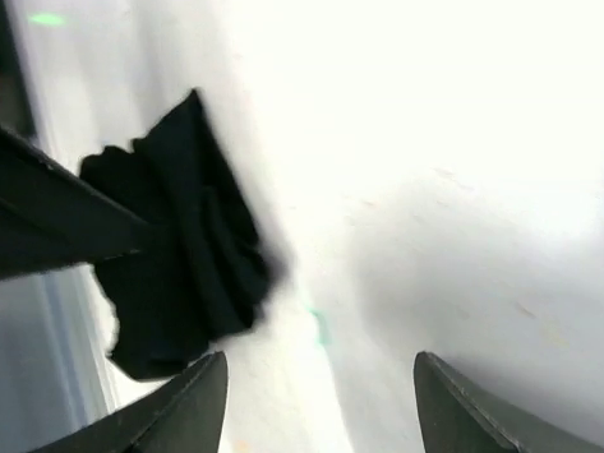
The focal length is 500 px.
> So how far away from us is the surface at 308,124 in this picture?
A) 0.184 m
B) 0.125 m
A
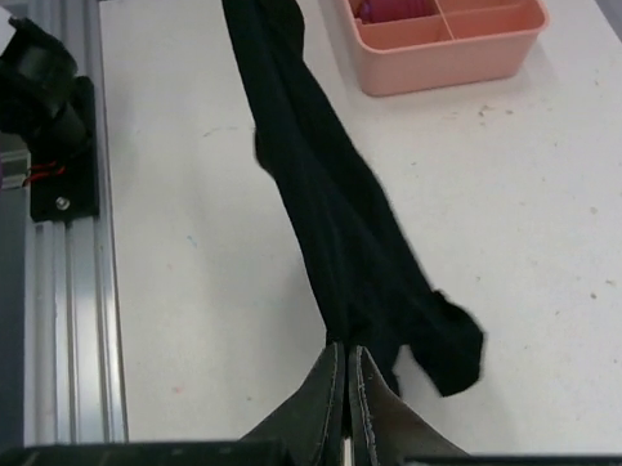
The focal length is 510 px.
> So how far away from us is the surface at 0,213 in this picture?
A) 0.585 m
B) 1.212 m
A
